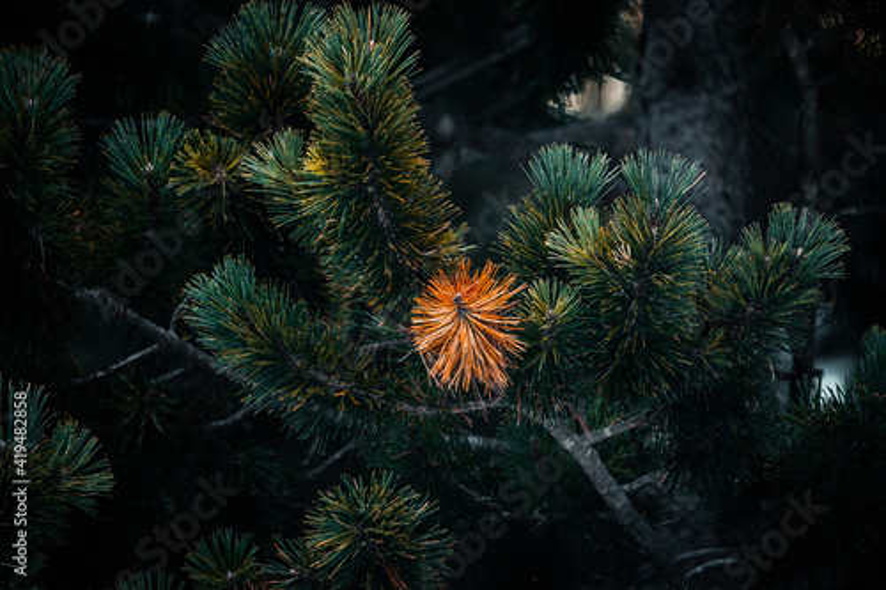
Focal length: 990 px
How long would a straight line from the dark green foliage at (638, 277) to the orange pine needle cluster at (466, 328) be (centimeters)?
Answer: 14.9
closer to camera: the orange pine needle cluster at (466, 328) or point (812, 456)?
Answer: orange pine needle cluster at (466, 328)
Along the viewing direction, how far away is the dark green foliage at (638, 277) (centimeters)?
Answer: 81.0
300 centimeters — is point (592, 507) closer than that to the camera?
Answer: Yes
